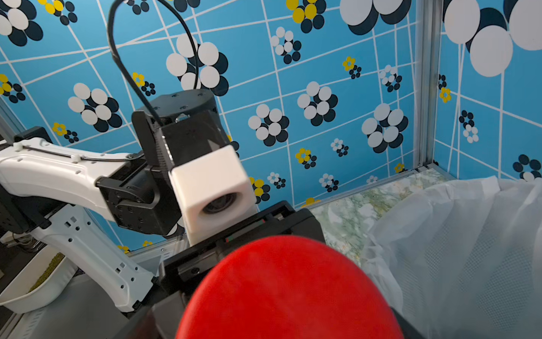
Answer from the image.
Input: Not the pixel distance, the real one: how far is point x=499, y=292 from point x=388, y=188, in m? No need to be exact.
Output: roughly 0.42 m
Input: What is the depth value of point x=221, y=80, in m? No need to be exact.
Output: 0.61 m from the camera.
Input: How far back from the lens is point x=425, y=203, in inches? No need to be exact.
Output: Its depth is about 12 in.
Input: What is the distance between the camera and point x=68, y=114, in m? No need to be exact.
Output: Estimated at 0.59 m.
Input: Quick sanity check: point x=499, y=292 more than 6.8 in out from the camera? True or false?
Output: true
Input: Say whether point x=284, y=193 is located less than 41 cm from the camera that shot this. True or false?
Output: false
